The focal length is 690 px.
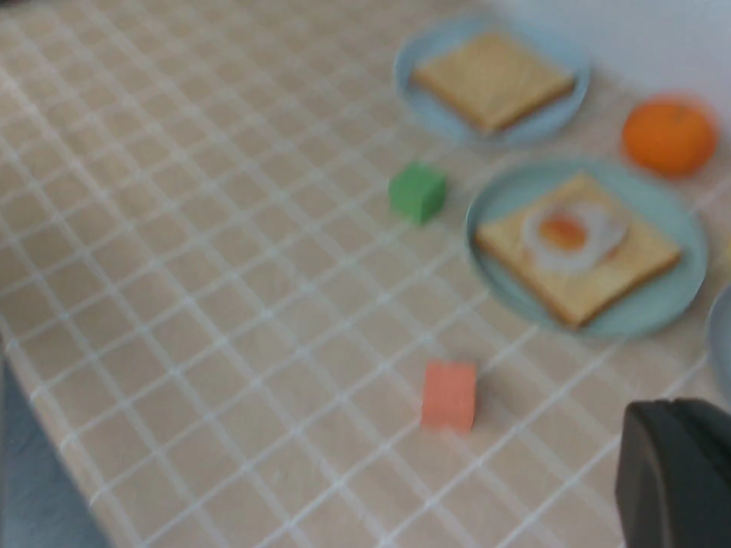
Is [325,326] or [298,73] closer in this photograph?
[325,326]

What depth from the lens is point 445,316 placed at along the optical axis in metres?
0.533

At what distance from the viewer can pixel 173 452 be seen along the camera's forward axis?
18.85 inches

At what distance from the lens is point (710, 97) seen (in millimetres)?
638

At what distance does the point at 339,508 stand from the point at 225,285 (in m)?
0.206

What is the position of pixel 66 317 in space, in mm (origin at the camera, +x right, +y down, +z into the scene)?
(-233, 34, 551)

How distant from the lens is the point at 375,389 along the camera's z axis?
0.498 m

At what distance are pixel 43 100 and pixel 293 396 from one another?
17.06 inches

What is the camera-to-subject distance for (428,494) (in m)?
0.449

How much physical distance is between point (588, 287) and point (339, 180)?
0.241 m

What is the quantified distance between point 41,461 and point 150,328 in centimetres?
84.8

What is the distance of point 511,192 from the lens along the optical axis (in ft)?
1.974

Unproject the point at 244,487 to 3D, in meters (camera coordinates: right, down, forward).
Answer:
(-0.080, 0.142, 0.460)

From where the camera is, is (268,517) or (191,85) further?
(191,85)

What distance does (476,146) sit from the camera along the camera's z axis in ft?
2.125

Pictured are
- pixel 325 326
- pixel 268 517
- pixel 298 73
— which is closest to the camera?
pixel 268 517

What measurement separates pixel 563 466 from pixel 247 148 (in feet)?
1.322

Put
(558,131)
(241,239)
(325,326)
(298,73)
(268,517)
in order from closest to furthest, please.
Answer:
(268,517) < (325,326) < (241,239) < (558,131) < (298,73)

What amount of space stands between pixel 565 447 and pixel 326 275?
0.744 feet

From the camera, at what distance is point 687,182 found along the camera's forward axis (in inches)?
24.07

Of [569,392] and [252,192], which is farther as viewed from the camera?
[252,192]

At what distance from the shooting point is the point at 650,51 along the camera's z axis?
66.8cm

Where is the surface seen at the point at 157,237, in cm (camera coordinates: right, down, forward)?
(-17.6, -3.1, 59.7)
